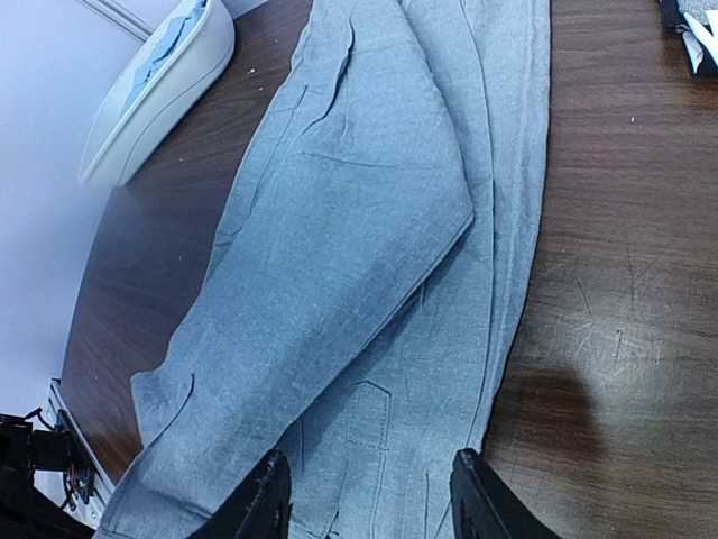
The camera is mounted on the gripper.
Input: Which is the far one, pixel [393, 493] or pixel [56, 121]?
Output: pixel [56, 121]
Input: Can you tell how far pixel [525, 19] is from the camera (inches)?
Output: 8.2
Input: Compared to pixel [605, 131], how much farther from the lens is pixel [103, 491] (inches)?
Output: 6.8
